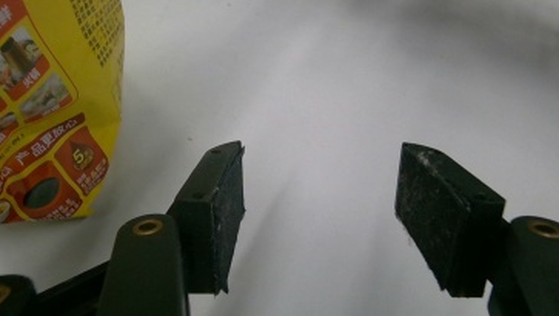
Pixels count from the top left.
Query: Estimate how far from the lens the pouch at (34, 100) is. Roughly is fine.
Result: From where the picture was taken, the pouch at (34, 100) is about 4 in away.
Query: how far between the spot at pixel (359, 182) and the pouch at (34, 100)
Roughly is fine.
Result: Going straight from the spot at pixel (359, 182) to the pouch at (34, 100) covers 6 in.
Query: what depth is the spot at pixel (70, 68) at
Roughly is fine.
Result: The distance between the lens and the spot at pixel (70, 68) is 4 in.
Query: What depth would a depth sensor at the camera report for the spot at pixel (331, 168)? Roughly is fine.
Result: The estimated depth of the spot at pixel (331, 168) from the camera is 7 in.
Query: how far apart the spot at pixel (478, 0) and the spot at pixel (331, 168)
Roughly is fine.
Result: A string stretched from the spot at pixel (478, 0) to the spot at pixel (331, 168) would measure 9 in.
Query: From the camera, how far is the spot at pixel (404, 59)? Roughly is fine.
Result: The spot at pixel (404, 59) sits 9 in from the camera.
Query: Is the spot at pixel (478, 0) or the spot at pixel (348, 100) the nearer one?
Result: Between the spot at pixel (478, 0) and the spot at pixel (348, 100), the one closer to the camera is the spot at pixel (348, 100).
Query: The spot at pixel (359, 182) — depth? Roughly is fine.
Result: Looking through the camera, the spot at pixel (359, 182) is about 7 in away.
